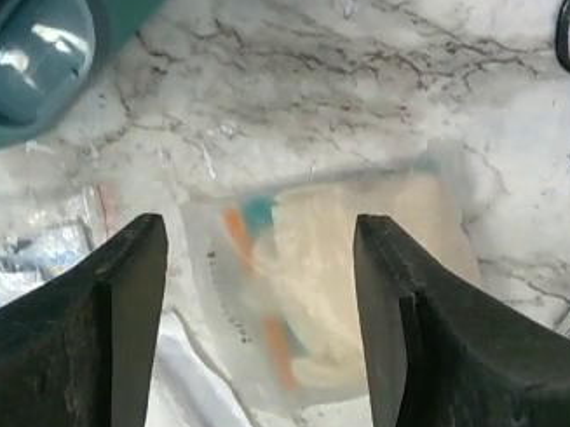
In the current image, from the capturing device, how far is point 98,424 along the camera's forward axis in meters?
0.097

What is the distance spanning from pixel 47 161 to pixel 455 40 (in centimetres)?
18.8

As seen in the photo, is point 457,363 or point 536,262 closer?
point 457,363

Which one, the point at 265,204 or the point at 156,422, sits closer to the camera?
the point at 265,204

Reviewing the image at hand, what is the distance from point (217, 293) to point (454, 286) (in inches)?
8.07

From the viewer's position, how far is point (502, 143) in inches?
9.53

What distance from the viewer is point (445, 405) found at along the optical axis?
0.077 m

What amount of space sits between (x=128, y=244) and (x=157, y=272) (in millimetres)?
21

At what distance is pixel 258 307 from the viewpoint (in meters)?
0.286

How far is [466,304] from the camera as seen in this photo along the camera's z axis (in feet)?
0.312

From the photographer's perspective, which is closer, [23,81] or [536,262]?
[23,81]

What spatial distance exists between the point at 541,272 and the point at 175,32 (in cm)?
16.9

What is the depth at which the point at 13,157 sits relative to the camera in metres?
0.319

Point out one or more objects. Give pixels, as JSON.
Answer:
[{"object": "clear pouch", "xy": [332, 283]}]

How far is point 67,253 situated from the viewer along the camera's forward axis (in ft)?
1.039

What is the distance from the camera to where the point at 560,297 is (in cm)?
25.0

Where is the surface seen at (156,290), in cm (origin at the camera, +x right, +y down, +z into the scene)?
(-2.6, 1.5, 14.0)

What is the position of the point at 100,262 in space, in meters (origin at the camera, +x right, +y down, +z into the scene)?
(-0.030, 0.008, 0.114)
